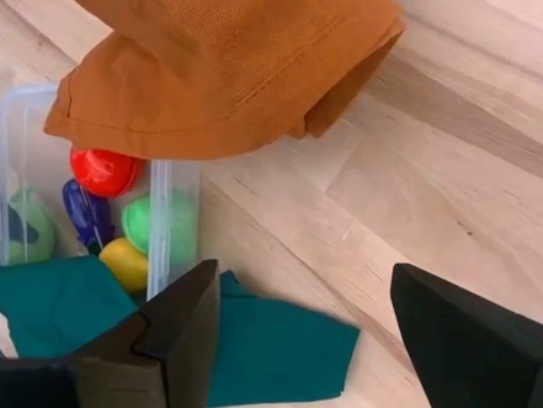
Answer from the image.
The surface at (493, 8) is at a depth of 22.0 centimeters.
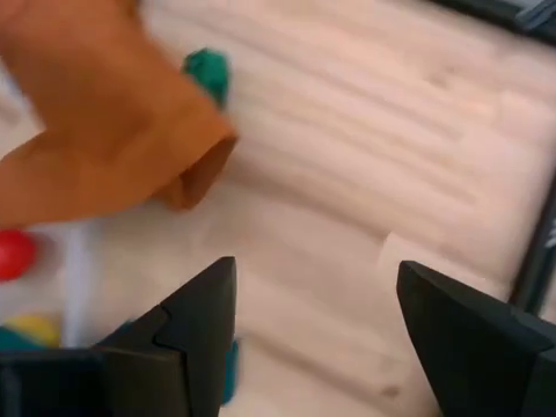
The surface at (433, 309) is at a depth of 8.8 centimeters.
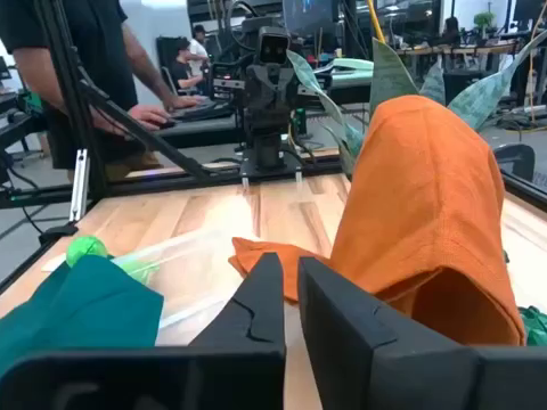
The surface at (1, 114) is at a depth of 78.9 centimeters.
